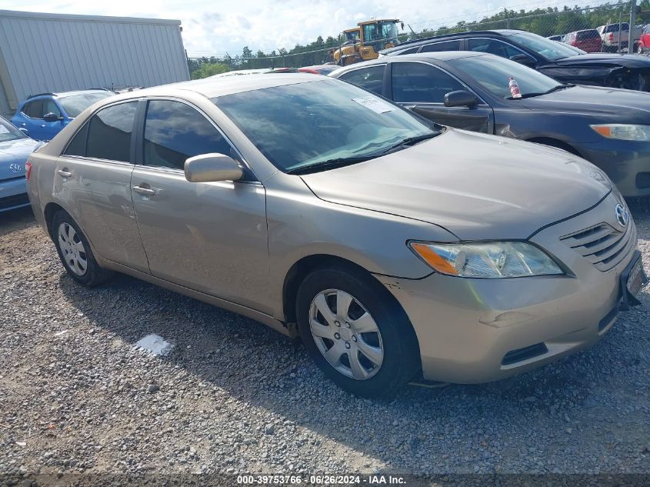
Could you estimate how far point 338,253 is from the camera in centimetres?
259

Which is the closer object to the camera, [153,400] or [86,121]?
[153,400]

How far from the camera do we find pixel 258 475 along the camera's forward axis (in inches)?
97.3

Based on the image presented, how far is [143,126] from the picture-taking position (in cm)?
376

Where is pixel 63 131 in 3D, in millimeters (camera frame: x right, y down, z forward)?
(-2139, -918, 4578)

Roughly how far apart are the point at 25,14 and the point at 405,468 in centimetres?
1612

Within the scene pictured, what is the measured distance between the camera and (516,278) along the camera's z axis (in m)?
2.32

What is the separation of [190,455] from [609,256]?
215cm

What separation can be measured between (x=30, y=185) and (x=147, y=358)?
229cm

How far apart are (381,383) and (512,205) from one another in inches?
40.5

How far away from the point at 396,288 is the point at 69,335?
2651mm

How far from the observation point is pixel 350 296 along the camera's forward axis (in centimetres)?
266

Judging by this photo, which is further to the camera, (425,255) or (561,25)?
(561,25)

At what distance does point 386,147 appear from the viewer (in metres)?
3.35

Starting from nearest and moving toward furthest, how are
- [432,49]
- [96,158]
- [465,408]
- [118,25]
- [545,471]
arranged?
1. [545,471]
2. [465,408]
3. [96,158]
4. [432,49]
5. [118,25]

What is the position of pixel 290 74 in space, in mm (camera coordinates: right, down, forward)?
(-254, -1242, 4109)

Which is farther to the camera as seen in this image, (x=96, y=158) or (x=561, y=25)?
(x=561, y=25)

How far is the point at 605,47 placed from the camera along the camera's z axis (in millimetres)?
19719

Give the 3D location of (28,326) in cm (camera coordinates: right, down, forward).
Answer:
(-222, 62, 419)

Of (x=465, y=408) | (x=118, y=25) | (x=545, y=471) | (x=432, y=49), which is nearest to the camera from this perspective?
(x=545, y=471)

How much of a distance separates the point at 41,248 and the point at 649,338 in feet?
18.7

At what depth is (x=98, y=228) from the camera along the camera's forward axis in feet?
13.5

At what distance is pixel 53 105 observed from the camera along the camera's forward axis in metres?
10.6
